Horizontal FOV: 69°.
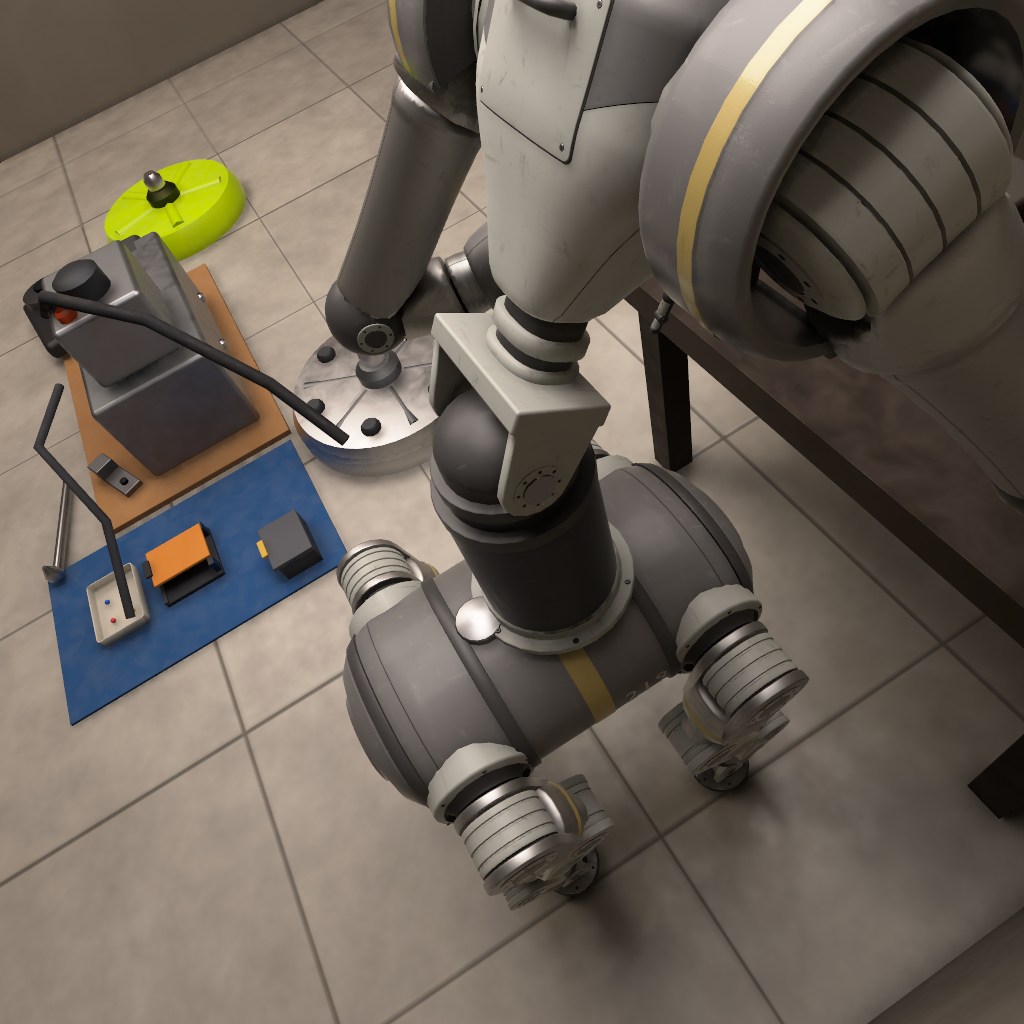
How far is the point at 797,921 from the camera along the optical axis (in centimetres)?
112.6

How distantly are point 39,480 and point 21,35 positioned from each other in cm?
234.7

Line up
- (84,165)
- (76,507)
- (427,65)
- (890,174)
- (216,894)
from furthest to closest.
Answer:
(84,165), (76,507), (216,894), (427,65), (890,174)

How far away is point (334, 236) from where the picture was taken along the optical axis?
245.1cm

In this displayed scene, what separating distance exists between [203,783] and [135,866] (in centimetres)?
18.2

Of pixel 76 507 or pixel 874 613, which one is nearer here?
pixel 874 613

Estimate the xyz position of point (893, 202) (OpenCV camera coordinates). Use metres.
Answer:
(0.170, -0.138, 0.330)

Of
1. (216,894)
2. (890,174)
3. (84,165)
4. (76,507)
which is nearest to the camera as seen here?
(890,174)

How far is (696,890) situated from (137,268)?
1.828m

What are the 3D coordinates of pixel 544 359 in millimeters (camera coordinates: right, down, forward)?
(25, -119, 574)

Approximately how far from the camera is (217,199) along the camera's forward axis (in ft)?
8.476

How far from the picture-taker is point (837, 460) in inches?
35.38

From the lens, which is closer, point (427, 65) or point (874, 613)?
point (427, 65)

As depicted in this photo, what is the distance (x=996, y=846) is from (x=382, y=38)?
356.5cm

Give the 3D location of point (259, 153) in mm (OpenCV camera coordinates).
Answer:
(-989, -1404, 2894)

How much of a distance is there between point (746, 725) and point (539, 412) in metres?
0.501

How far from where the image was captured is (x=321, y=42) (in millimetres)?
3347

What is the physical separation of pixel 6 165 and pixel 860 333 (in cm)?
418.4

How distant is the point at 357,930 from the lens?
126.0 centimetres

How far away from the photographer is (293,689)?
1546 mm

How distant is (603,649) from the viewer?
33.46 inches

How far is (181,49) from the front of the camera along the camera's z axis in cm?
347.2

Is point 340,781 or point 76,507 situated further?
point 76,507
